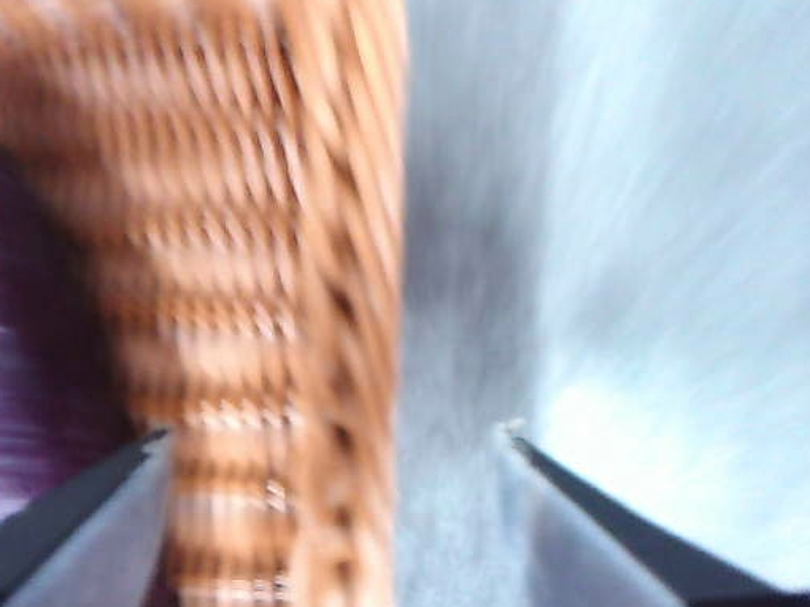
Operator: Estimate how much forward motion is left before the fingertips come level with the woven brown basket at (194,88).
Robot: 2.7 inches
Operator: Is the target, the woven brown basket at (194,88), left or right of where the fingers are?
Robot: left
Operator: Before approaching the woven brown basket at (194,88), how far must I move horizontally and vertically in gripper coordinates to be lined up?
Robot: 1.5 inches left, then 2.3 inches up
